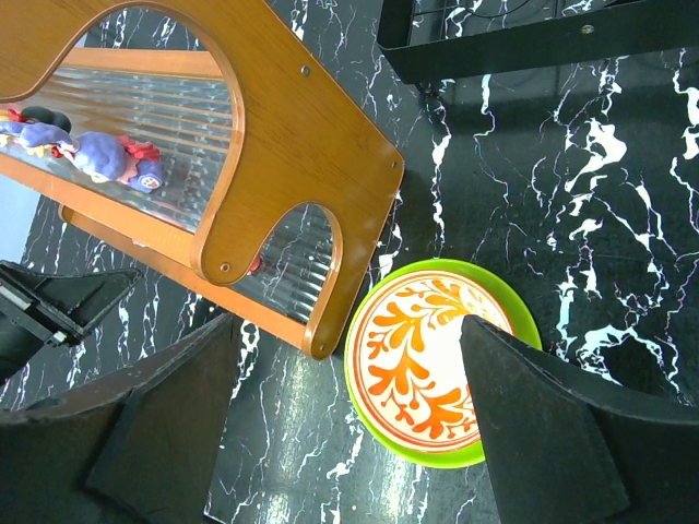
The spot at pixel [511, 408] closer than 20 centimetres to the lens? yes
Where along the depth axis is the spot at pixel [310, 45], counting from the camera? approximately 48.2 centimetres
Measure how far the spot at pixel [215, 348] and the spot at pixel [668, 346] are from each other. approximately 27.6 centimetres
